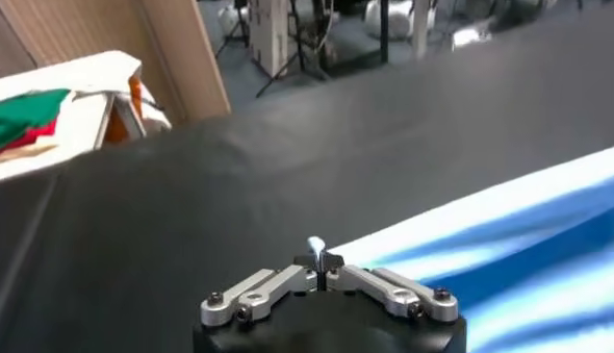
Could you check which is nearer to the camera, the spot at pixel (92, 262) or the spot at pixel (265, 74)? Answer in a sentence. The spot at pixel (92, 262) is the nearer one.
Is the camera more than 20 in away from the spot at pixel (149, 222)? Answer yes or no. no
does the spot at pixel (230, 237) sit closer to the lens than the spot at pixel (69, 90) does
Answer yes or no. yes
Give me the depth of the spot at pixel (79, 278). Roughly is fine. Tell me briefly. 13 in from the camera.
